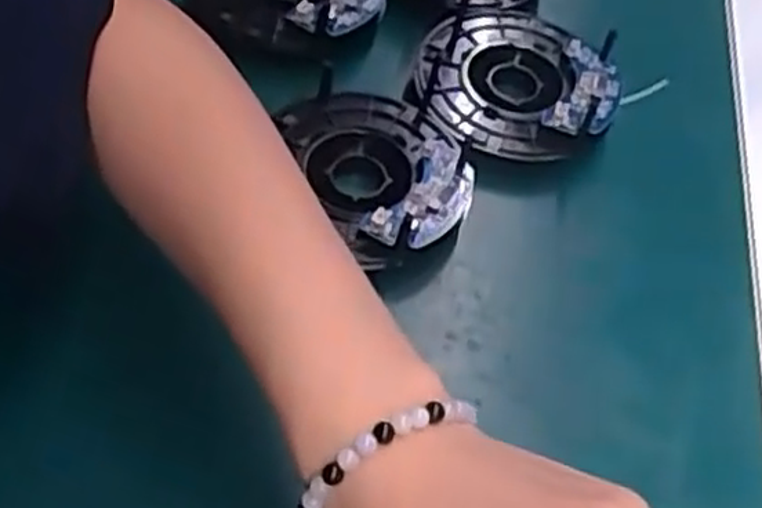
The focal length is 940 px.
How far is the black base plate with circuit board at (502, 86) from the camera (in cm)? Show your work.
Edges: (407, 86), (621, 86)
Real span ≈ 11.2 cm
Apparent span = 621 - 407 = 214 px
Depth = focal length * real span / apparent span = 940 * 11.2 / 214 = 49.2 cm
